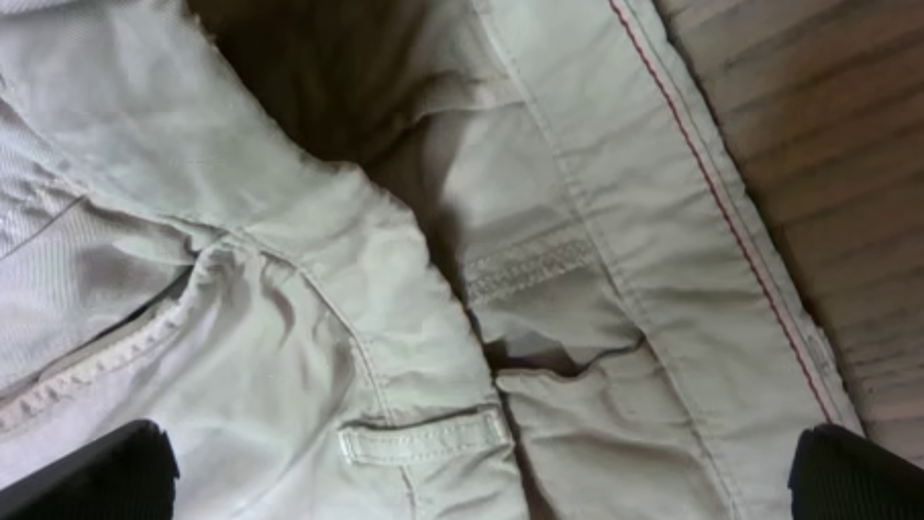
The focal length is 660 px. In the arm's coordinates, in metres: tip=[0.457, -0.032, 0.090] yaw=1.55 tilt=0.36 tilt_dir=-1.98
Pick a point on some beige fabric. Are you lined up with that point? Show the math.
Beige fabric: at (368, 7)
Spot straight below the gripper: (596, 249)
Offset right in the image: about -0.064 m
Offset up in the image: about 0.063 m
Image right, in the arm's axes = (cos(yaw), sin(yaw)) = (cos(1.55), sin(1.55)) = (0.021, 1.000)
Image up, in the arm's axes = (-sin(yaw), cos(yaw)) = (-1.000, 0.021)
Move = offset right * image right + offset up * image up = -0.064 * (0.021, 1.000) + 0.063 * (-1.000, 0.021) = (-0.064, -0.063) m
Target = tip + move = (0.457, -0.032) + (-0.064, -0.063) = (0.393, -0.095) m
Distance to move = sqrt((-0.064)^2 + (-0.063)^2) = 0.090 m
Lined up (within 0.02 m)? 0.090 >= 0.02, so no
